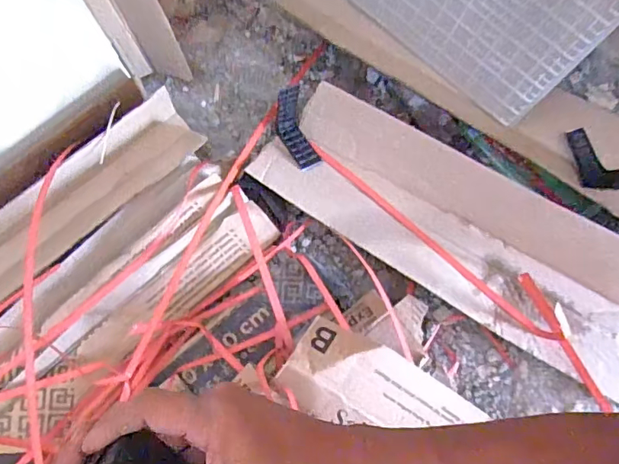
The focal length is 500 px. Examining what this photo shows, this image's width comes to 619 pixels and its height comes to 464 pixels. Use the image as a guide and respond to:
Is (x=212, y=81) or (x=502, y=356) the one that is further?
(x=212, y=81)

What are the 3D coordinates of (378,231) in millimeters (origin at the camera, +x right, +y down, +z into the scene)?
(79, -1, 579)

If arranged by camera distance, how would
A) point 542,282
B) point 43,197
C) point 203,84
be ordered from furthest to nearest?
point 203,84, point 542,282, point 43,197

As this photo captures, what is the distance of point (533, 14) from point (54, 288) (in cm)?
57.5

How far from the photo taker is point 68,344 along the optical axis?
515mm

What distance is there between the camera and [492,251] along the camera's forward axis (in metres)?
0.576

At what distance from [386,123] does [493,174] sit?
133 mm

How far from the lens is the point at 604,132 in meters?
0.591

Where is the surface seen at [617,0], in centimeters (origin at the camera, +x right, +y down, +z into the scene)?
(26.8, -20.2, 45.0)

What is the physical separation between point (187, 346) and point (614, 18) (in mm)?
526

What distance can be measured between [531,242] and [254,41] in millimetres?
434

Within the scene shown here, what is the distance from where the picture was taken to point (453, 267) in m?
0.573

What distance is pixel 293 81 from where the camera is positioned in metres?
0.663

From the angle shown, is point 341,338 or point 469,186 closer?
point 341,338

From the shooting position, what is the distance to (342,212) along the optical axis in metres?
0.580

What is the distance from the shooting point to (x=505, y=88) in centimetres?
59.2

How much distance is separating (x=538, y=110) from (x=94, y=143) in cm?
52.4

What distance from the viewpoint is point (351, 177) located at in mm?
603

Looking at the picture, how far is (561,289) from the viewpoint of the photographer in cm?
55.9

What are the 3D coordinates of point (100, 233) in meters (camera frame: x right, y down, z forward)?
(-0.240, 0.002, 0.559)

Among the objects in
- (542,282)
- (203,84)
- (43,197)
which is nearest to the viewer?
(43,197)

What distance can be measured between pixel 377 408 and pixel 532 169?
13.31 inches

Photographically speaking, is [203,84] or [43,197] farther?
[203,84]
